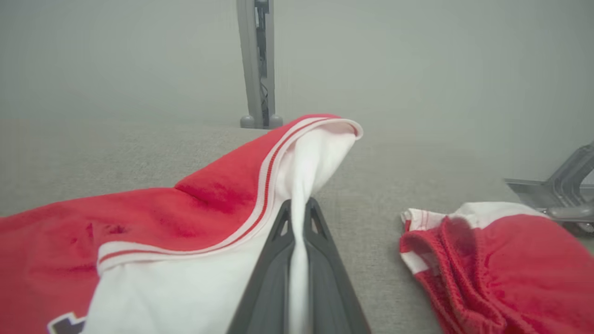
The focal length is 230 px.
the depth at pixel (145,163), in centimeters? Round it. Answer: About 26 centimeters.
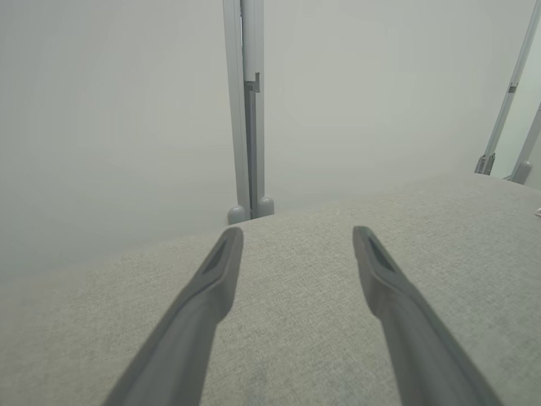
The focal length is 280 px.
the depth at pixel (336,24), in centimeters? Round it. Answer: About 56 centimeters.
